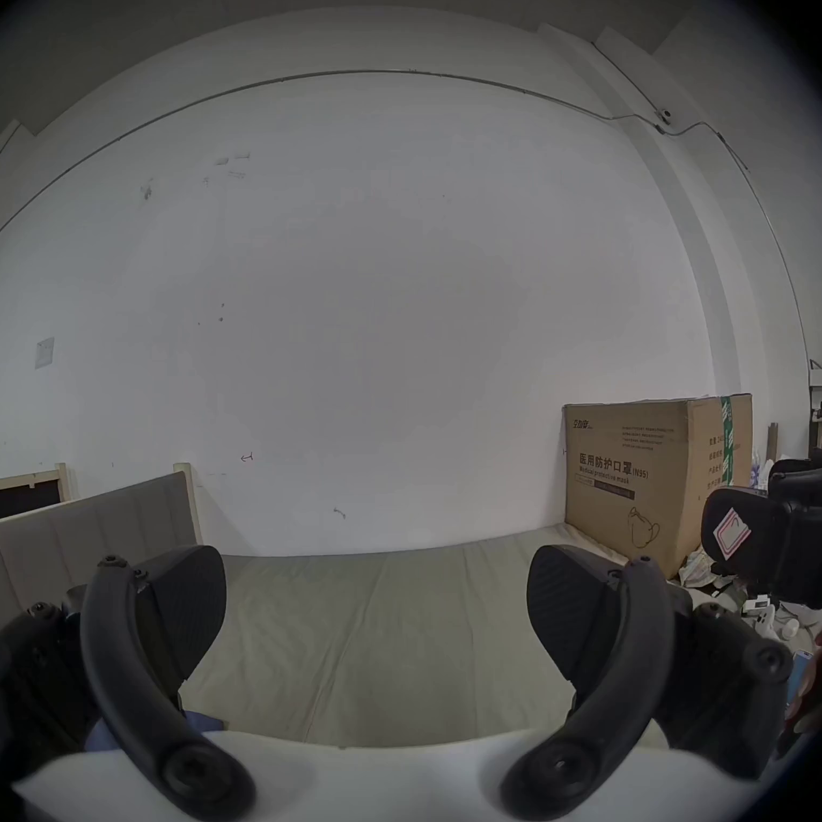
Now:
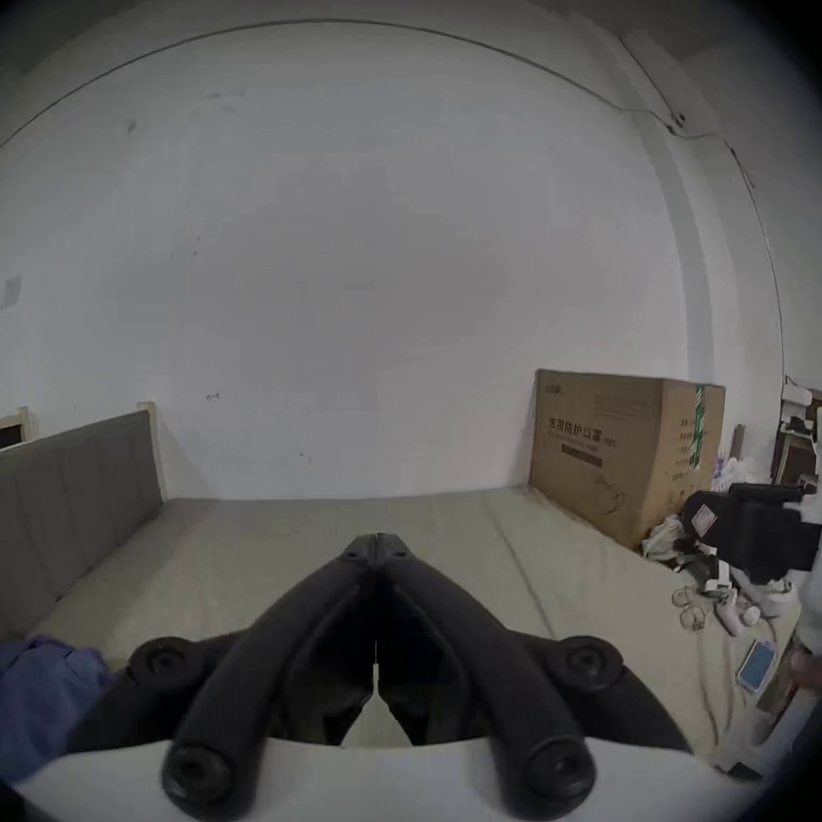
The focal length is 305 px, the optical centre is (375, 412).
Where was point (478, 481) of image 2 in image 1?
[514, 524]
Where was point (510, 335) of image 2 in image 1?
[533, 375]
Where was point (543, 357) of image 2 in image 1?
[568, 392]
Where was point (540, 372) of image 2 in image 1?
[566, 408]
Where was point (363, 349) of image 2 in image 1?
[389, 405]
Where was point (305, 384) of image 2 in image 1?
[335, 443]
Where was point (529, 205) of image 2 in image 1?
[537, 240]
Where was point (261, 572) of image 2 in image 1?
[298, 626]
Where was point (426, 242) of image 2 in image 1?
[441, 293]
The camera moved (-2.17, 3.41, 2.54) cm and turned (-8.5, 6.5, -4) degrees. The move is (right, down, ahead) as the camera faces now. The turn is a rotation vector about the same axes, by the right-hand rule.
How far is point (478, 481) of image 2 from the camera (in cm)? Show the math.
Same point in image 1: (514, 524)
Lens distortion: too large to triangulate
Estimated depth ≈ 116.2 cm
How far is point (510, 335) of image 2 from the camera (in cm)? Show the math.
Same point in image 1: (533, 375)
Lens distortion: too large to triangulate
Estimated depth ≈ 109.2 cm
